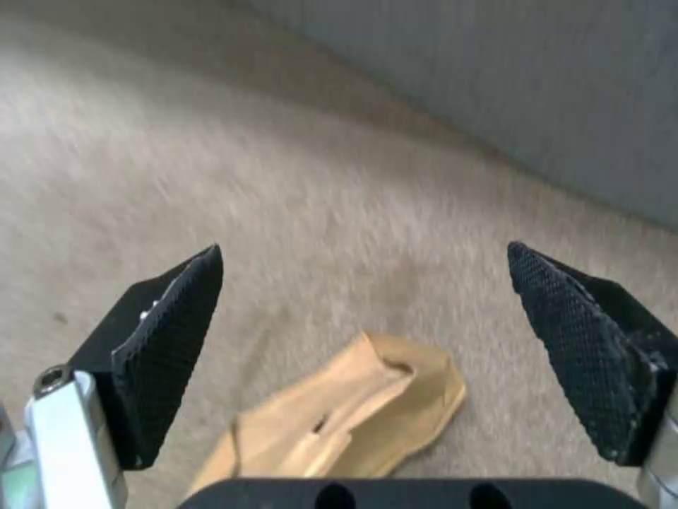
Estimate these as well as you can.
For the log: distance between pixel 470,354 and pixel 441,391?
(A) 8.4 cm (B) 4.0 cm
(B) 4.0 cm
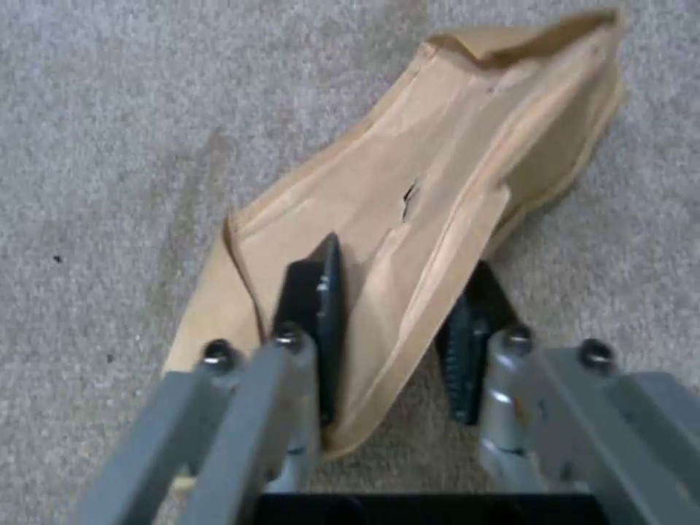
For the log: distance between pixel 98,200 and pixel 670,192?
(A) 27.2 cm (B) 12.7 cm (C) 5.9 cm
(A) 27.2 cm
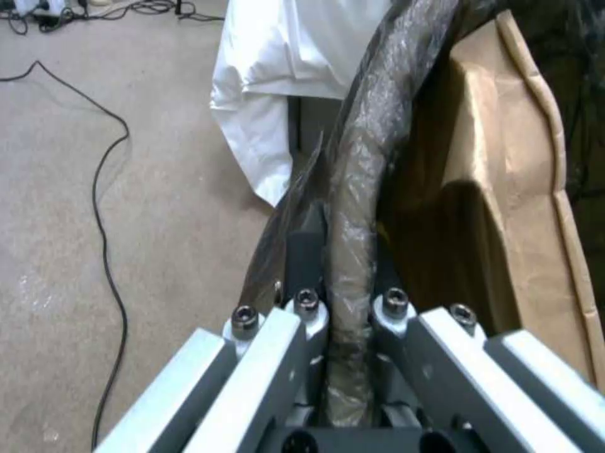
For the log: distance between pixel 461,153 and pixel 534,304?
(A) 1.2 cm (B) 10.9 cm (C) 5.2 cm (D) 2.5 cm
(C) 5.2 cm
